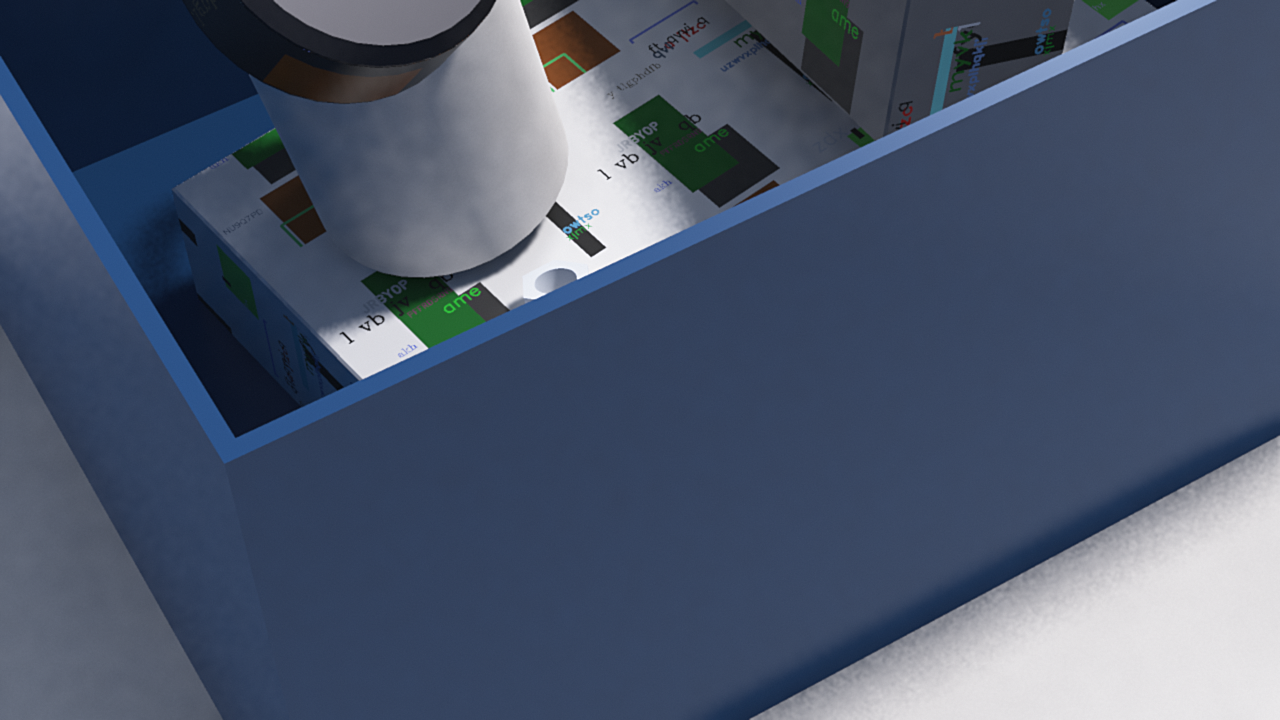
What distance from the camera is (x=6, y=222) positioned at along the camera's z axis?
69.3 cm

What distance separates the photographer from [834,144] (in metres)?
0.796

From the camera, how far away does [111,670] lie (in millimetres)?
754

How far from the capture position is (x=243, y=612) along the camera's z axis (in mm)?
600

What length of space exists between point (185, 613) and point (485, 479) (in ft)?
0.538

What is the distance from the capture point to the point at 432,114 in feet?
2.315

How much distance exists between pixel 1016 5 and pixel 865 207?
0.544ft

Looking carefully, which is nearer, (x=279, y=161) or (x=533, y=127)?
(x=533, y=127)

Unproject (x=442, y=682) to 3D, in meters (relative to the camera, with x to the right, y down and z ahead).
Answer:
(-0.048, 0.079, 0.634)

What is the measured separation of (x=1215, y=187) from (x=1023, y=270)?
61 mm

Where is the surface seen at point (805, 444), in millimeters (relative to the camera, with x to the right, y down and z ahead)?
(41, 21, 646)

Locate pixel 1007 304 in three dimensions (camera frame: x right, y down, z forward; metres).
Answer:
(0.093, -0.014, 0.651)

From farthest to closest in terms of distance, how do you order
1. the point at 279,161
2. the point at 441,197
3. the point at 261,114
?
the point at 261,114 → the point at 279,161 → the point at 441,197

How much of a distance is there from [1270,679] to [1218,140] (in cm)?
17.8

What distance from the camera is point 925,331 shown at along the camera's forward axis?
63.9cm

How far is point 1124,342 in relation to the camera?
2.292 ft

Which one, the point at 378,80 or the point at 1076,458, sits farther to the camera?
the point at 1076,458

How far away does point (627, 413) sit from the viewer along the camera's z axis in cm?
59.3

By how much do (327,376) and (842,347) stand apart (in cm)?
20.2

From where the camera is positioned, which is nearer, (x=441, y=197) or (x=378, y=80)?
(x=378, y=80)

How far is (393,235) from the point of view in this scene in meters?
0.746

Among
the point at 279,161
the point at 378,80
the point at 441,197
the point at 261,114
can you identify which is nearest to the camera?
the point at 378,80

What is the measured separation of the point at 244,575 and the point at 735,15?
327 millimetres
